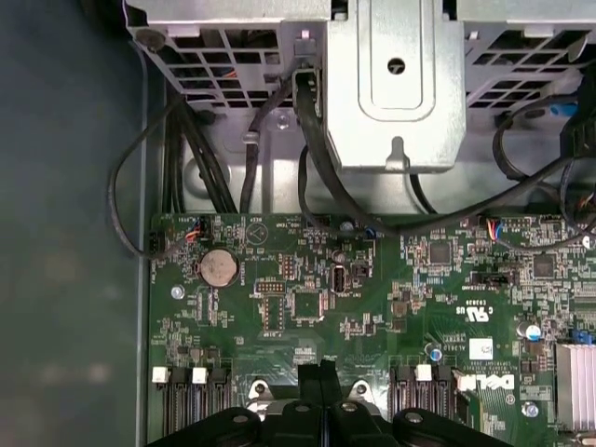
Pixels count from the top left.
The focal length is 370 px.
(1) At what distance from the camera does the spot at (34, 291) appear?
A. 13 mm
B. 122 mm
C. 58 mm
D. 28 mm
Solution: B.
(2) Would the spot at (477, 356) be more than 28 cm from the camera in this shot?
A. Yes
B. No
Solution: B.
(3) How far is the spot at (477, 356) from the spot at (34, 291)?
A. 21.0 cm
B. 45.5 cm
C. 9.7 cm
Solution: A.
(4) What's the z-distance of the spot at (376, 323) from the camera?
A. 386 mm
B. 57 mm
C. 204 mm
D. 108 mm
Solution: C.
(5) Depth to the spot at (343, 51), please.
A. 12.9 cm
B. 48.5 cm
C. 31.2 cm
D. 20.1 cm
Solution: A.
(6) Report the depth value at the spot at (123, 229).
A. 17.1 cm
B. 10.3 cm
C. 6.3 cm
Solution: A.
